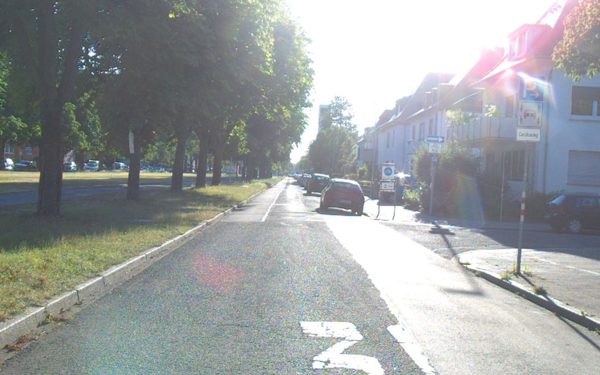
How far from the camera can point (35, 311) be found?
293 inches

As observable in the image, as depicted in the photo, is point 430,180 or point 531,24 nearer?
point 531,24

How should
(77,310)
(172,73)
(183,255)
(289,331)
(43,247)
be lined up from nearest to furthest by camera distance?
(289,331) < (77,310) < (43,247) < (183,255) < (172,73)

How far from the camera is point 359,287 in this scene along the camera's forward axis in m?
10.5

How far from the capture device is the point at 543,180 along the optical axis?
108 ft

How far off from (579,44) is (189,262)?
8702 millimetres

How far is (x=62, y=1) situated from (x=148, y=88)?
12.4m

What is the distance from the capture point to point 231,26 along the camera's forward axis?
24.7m

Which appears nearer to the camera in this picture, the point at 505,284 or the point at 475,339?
the point at 475,339

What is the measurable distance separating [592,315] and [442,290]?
2333 mm

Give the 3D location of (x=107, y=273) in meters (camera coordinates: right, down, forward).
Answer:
(-2.74, 1.17, 10.26)

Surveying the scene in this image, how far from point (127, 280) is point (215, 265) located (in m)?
2.18

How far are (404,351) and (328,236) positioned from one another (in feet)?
37.4

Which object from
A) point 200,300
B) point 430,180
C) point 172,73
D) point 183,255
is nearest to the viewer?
point 200,300

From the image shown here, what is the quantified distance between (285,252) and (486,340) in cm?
733

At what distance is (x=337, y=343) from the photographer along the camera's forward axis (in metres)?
7.02

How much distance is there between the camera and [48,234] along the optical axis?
13.6m

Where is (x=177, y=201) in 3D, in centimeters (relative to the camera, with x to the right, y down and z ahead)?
(-492, 54, 2895)

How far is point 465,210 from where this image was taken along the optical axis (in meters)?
32.0

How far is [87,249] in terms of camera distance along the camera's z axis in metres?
12.0

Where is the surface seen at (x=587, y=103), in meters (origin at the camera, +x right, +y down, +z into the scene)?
(14.39, -4.01, 36.62)

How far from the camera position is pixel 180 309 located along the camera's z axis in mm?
8538

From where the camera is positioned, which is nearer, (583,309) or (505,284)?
(583,309)
